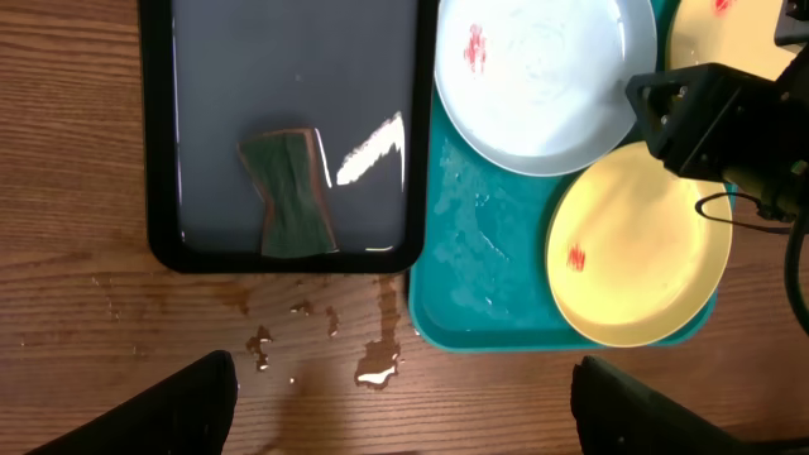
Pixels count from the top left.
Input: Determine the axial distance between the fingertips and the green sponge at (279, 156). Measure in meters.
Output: 0.208
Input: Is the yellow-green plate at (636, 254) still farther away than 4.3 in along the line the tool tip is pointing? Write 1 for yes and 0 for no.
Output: 1
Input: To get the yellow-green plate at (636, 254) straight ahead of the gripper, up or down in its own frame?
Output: down
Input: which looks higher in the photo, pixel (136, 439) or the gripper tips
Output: the gripper tips
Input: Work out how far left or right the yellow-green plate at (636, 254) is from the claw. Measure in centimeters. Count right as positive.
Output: 21.1
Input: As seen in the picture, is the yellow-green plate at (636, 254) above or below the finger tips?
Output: above
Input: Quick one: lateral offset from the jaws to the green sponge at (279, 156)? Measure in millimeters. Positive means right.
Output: -88
